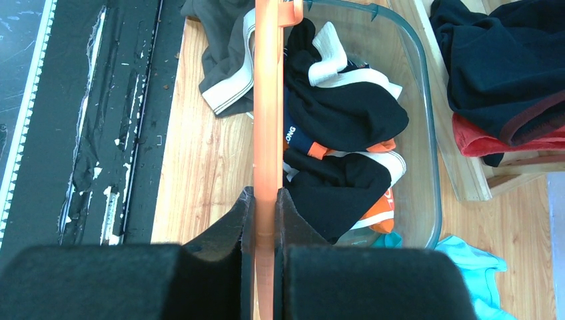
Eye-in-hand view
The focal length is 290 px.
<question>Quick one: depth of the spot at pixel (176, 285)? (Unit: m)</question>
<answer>0.033 meters</answer>
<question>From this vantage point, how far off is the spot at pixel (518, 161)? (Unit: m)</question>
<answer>0.501 meters</answer>
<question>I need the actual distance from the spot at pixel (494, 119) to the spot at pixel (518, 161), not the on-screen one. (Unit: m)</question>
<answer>0.233 meters</answer>
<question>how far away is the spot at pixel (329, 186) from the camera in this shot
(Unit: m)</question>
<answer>0.346 meters</answer>
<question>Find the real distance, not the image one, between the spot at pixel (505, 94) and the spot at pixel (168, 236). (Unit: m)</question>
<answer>0.456 meters</answer>
